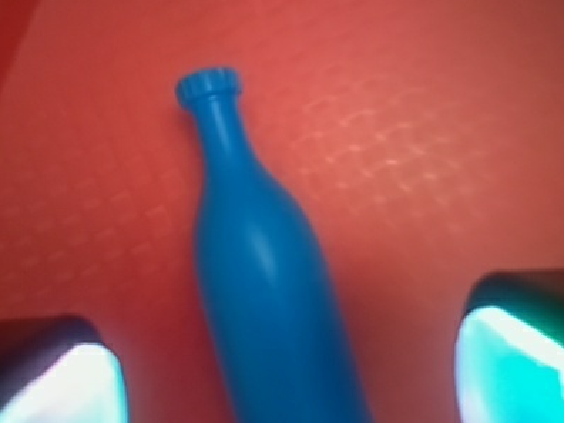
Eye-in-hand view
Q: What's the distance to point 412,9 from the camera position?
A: 13.8 cm.
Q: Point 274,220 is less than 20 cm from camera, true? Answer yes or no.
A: Yes.
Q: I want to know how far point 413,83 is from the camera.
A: 13.7 cm.
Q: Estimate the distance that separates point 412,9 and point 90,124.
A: 10.3 cm.
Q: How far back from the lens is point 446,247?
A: 13.5 cm.
